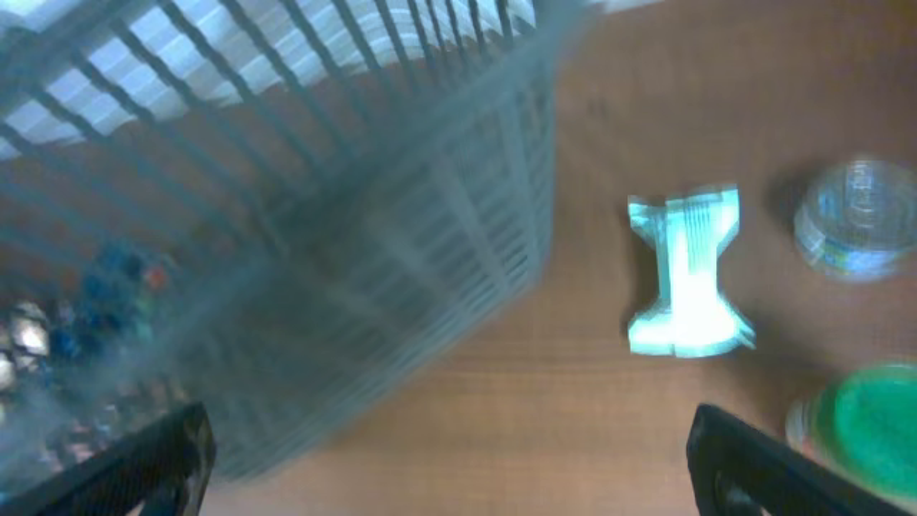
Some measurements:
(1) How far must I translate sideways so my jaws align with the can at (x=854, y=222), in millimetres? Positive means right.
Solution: 285
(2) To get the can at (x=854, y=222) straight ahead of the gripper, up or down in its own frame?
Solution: down
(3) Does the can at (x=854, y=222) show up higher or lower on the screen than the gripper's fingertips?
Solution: higher
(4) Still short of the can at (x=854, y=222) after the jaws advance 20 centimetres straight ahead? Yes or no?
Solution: yes
